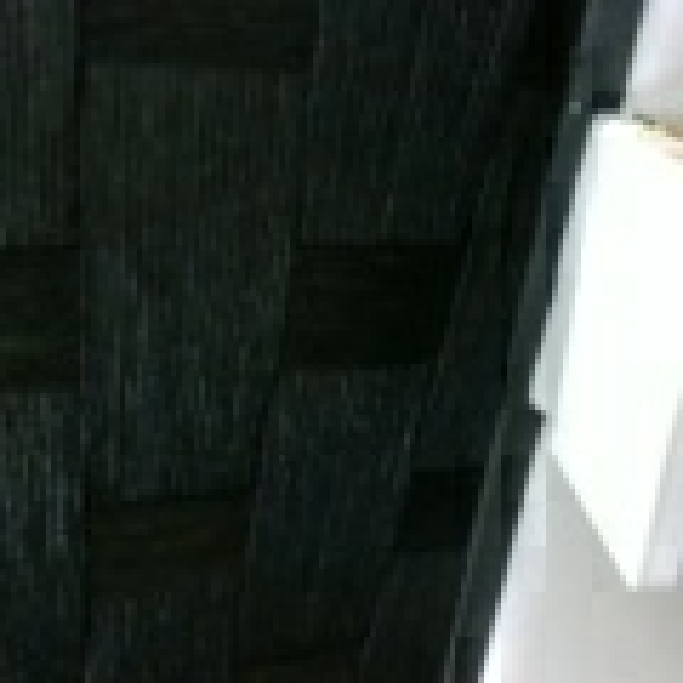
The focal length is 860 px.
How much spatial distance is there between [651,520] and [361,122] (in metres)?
0.09

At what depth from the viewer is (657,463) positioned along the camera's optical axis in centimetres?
8.7

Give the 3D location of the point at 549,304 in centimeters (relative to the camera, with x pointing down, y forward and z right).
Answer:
(-0.9, 12.0, 2.5)

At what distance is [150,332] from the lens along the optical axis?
16.3cm

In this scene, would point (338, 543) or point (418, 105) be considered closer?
point (418, 105)

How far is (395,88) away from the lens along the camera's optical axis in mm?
150

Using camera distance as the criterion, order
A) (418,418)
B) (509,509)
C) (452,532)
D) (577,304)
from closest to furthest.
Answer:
(577,304), (509,509), (418,418), (452,532)

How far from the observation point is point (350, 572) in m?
0.22

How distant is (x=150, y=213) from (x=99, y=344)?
0.091 feet

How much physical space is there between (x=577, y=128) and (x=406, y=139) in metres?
0.05

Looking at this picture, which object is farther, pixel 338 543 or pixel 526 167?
pixel 338 543

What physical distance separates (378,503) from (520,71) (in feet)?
0.34

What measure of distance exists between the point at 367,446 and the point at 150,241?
70mm

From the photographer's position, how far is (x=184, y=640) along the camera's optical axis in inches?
8.48

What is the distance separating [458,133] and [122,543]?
0.370 feet

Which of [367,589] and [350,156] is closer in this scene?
[350,156]

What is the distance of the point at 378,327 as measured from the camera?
0.582ft

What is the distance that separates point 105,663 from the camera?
0.21m

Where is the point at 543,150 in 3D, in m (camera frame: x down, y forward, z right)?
(-0.041, 0.165, 0.033)

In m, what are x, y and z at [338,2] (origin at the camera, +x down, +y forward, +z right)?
(-0.059, 0.139, -0.005)

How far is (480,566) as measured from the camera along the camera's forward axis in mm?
148

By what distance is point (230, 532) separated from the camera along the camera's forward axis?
199mm

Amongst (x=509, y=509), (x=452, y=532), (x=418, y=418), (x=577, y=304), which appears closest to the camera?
(x=577, y=304)
